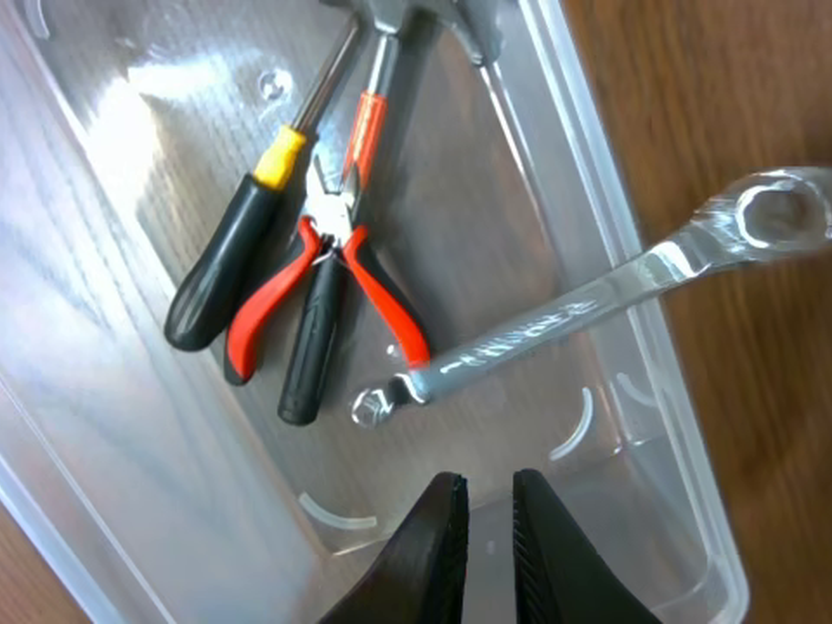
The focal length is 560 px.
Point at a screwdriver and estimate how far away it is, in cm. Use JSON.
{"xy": [201, 309], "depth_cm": 22.4}
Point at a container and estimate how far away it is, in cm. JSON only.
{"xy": [205, 513], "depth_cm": 27.3}
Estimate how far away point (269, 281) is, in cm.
22.7
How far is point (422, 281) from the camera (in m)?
0.24
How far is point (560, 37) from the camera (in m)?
0.22
